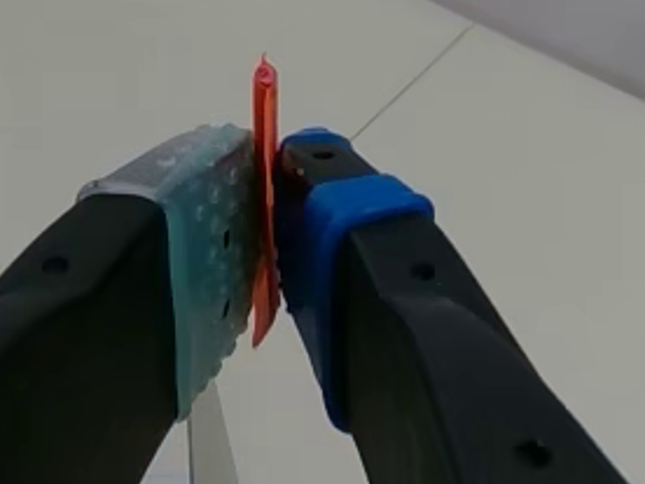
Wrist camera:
Prompt: Please compare pixel (260, 160) and pixel (482, 50) and say which is nearer to the camera.
Response: pixel (260, 160)

Prompt: Pixel (470, 45) vs pixel (321, 464): how much deeper into the scene is the first (m)? Digits only.
Response: 0.160

Prompt: Pixel (340, 10) — depth (m)? Digits only.
Response: 0.528

Prompt: Say the depth of pixel (569, 1). Use m. Digits only.
Response: 0.638

Prompt: For this image, determine the depth of pixel (636, 468). Use m. Digits only.
Response: 0.360

